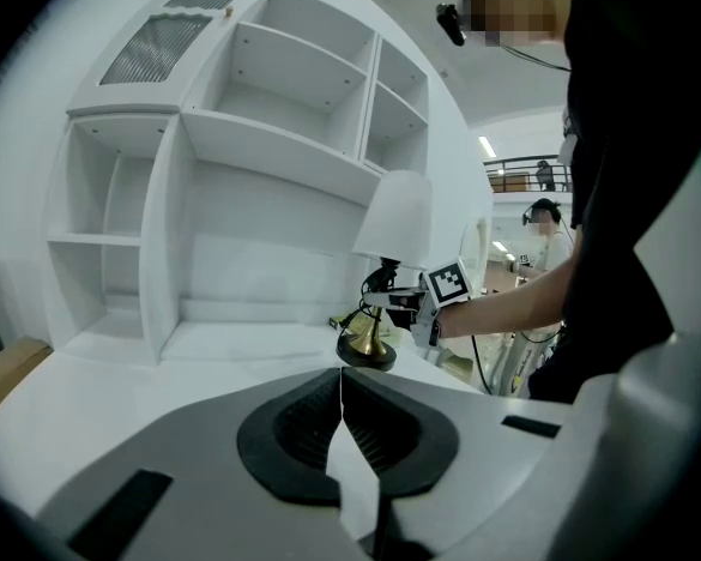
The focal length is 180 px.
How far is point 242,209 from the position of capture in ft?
1.596

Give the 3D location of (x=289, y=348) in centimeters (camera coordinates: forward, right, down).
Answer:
(46.7, -16.9, 18.9)

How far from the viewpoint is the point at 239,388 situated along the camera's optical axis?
273mm

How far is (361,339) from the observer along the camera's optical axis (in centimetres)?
35.9

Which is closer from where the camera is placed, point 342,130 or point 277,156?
point 277,156

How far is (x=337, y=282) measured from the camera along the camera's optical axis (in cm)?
72.7

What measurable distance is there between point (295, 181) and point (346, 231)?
10.68 inches

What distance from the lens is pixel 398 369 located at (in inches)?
18.47

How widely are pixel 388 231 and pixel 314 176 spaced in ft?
1.177

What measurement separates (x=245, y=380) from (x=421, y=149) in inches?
34.02

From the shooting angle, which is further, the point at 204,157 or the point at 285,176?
the point at 285,176

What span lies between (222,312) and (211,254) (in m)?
0.181

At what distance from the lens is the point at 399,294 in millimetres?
309

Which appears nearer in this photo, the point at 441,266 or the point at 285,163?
the point at 441,266

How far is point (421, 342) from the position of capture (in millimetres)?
304

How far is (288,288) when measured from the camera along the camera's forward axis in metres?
0.613

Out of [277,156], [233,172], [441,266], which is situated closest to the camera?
[441,266]

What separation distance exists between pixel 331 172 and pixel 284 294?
0.421 meters

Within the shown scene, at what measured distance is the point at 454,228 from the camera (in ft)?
3.906

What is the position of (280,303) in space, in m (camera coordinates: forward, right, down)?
(0.598, -0.241, 0.081)

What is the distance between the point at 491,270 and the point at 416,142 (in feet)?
15.674

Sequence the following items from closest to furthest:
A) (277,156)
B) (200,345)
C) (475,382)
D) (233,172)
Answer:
(200,345)
(277,156)
(233,172)
(475,382)

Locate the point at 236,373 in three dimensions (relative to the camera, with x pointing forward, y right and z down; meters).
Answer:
(0.311, -0.236, 0.193)
